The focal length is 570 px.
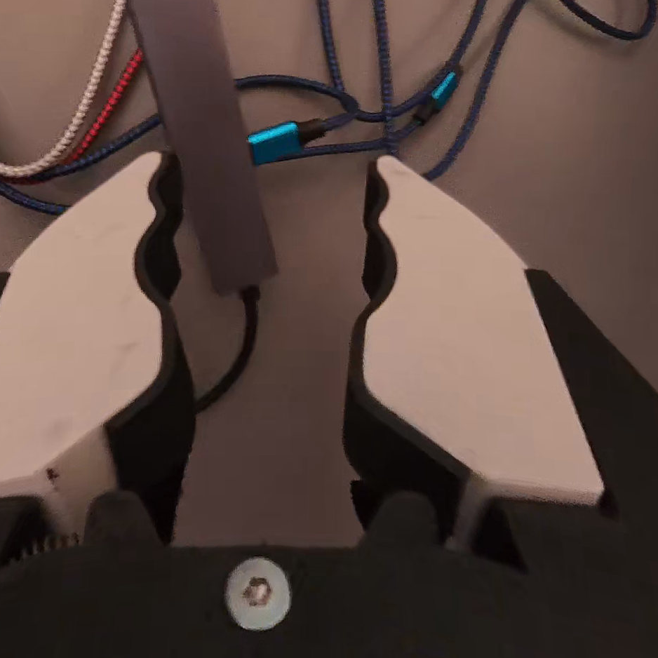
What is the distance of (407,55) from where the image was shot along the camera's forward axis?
19.9cm

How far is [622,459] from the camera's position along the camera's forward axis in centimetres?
7.3

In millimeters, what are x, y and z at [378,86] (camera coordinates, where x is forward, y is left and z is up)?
(198, -18, 92)

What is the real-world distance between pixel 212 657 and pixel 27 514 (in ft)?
0.086

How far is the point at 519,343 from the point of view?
0.084 meters

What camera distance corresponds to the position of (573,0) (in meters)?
0.210

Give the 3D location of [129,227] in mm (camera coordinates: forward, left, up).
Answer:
(97, 36, 19)

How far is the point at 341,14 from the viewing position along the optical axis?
0.599 feet

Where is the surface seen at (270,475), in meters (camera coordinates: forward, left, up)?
(0.242, 0.025, -0.053)

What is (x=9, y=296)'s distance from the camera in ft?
0.274

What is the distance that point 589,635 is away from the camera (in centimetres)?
5.7

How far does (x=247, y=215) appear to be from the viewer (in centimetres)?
16.5

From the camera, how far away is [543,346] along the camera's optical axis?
8.4 cm
